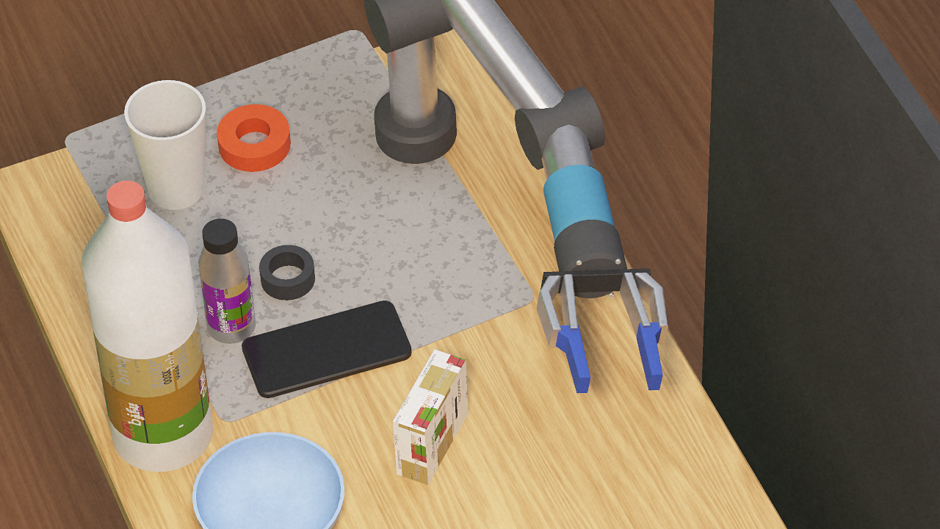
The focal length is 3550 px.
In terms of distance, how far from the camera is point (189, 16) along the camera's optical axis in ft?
14.75

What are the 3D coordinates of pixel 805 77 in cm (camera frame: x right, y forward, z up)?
(31.8, 335.5, 17.7)

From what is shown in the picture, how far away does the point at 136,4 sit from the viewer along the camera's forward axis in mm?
4513

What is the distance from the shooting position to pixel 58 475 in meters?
4.03

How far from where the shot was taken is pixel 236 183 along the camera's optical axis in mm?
3260

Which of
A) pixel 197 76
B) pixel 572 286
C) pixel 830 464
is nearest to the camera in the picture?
pixel 572 286

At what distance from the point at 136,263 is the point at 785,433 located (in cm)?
110.6

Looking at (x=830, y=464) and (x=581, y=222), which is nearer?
(x=581, y=222)

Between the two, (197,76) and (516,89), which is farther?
(197,76)

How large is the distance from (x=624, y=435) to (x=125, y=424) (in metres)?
0.43

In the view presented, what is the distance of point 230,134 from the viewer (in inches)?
128.89

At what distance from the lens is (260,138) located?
10.812ft

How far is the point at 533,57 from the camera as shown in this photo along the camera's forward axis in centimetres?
314.8

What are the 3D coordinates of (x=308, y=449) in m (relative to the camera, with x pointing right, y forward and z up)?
(-0.138, 3.017, -0.157)

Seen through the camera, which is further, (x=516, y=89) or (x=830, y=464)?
(x=830, y=464)

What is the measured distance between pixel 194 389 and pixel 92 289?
6.10 inches

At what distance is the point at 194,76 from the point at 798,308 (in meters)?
1.11

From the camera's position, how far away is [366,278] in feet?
10.44

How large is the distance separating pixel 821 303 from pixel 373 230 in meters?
0.54

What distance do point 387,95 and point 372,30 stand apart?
11.2 centimetres

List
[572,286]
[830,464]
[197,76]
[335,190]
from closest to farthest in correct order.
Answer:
1. [572,286]
2. [335,190]
3. [830,464]
4. [197,76]

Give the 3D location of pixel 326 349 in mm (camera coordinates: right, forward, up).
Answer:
(-126, 3120, -75)

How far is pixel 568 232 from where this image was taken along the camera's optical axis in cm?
304.4
